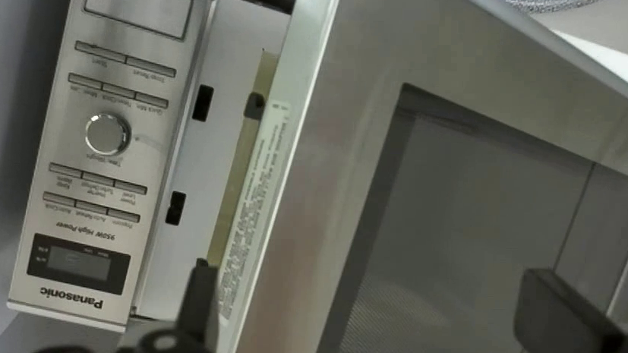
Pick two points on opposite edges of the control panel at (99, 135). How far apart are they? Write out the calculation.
Physical size ≈ 8.7 cm
Opposite edges: (45, 124), (173, 152)
Size in the image = sqrt((173 - 45)^2 + (152 - 124)^2) = 131 px
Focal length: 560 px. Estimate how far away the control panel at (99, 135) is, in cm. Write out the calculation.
Distance from the camera = focal length * physical size / size in the image = 560 * 8.7 / 131 = 37.2 cm
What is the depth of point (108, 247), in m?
0.39
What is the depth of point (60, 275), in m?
0.39
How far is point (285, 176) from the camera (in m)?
0.19
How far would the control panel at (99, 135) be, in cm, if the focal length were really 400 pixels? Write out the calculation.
Distance from the camera = focal length * physical size / size in the image = 400 * 8.7 / 131 = 26.6 cm
